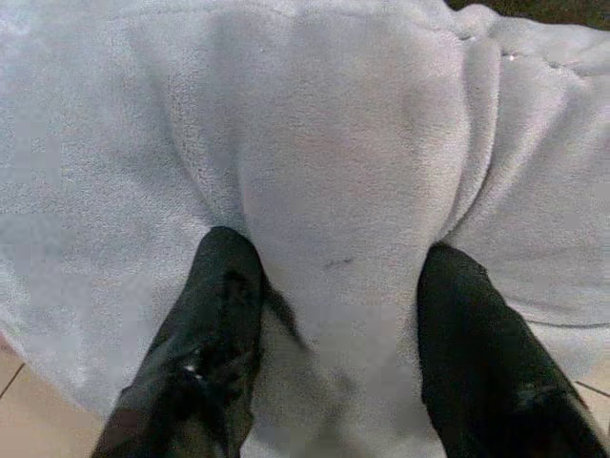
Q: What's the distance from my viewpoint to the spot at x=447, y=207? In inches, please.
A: Roughly 3.3 inches
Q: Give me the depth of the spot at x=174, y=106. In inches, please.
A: Roughly 3.2 inches
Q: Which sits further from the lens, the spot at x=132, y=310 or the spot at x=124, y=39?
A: The spot at x=132, y=310
